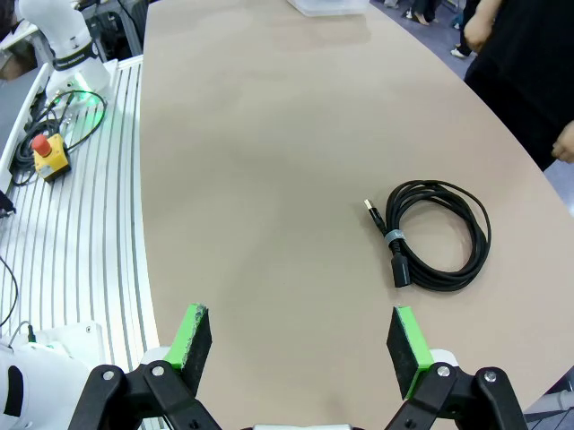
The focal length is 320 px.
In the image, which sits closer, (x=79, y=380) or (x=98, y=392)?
(x=98, y=392)

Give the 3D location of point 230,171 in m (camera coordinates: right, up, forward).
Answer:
(-0.075, 0.065, 0.409)

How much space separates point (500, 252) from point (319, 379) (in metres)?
0.27

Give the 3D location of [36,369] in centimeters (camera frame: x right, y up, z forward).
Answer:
(-30.0, -17.5, 27.0)

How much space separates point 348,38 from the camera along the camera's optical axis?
0.60 meters

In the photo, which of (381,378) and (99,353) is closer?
(381,378)

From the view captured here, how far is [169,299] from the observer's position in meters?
0.32

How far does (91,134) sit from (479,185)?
811 millimetres

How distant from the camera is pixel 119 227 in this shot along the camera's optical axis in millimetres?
534

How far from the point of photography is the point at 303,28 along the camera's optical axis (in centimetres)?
62.5

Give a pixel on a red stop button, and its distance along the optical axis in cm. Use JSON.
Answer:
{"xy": [46, 151], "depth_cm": 54.8}

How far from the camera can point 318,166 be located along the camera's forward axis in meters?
0.41

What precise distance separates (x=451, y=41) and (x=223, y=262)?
3.19 metres

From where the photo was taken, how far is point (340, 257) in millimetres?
345

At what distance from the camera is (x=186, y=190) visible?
393 millimetres

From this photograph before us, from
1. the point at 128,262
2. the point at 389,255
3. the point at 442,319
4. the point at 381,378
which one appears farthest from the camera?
the point at 128,262

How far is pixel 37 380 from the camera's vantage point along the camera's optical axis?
0.26 m

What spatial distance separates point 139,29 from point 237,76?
1787mm
